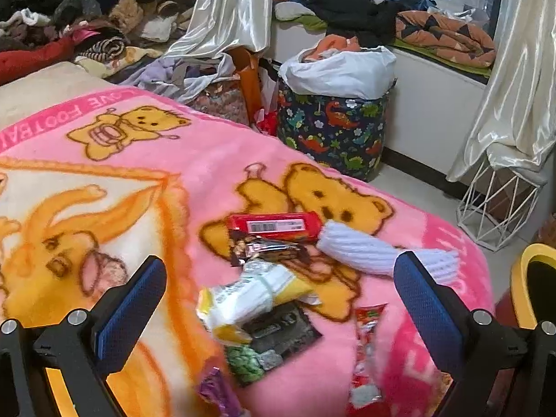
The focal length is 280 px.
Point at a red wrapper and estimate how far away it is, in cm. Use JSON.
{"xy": [366, 403], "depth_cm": 14.0}
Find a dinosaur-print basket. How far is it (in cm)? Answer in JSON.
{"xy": [339, 132], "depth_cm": 112.3}
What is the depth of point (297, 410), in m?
0.145
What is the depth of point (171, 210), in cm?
26.6
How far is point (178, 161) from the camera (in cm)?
36.8
